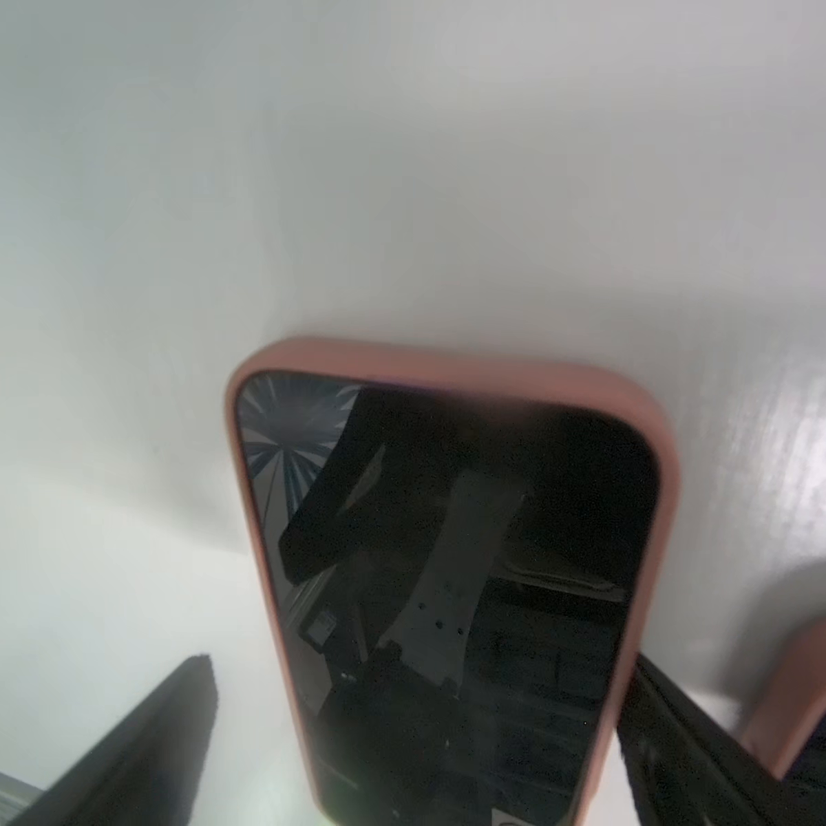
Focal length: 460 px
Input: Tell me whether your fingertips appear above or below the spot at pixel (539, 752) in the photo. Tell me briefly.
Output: The fingertips appear above the spot at pixel (539, 752) in the photo.
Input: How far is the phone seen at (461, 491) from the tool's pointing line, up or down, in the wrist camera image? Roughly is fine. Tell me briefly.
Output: Approximately 4 centimeters up.
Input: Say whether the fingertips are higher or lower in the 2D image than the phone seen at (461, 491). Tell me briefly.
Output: In the 2D image, the fingertips appear lower than the phone seen at (461, 491).
